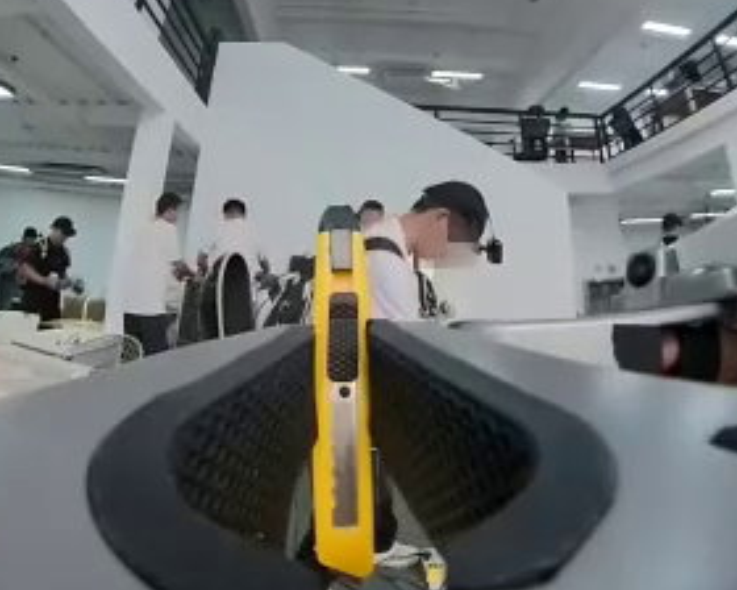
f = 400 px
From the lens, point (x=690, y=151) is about 13.6 feet away.
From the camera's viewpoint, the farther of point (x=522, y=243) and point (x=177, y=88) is point (x=522, y=243).
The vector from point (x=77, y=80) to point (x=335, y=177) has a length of 8.3 feet.
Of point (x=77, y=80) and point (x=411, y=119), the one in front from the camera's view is point (x=77, y=80).
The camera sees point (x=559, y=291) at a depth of 13.4 feet.
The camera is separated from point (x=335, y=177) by 11.8 feet.
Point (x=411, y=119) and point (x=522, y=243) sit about 5.6 feet from each other.
